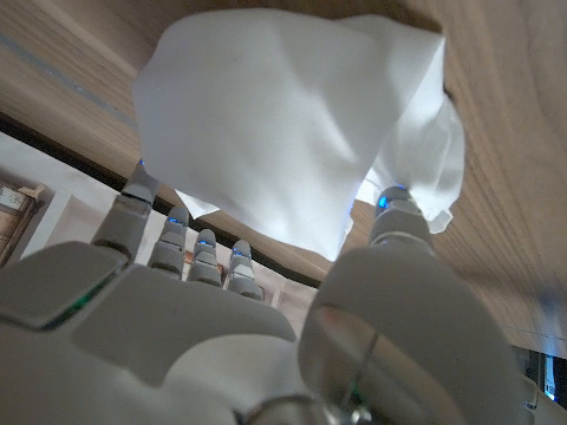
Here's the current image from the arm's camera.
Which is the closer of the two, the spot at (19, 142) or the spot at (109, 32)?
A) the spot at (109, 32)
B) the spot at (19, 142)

A

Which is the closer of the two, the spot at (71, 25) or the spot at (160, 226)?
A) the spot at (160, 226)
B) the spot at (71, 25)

B

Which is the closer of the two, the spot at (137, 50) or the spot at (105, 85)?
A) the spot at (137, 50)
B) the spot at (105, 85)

A

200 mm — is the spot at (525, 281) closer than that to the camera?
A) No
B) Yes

A

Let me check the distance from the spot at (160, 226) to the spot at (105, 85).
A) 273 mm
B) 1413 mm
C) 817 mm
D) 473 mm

A

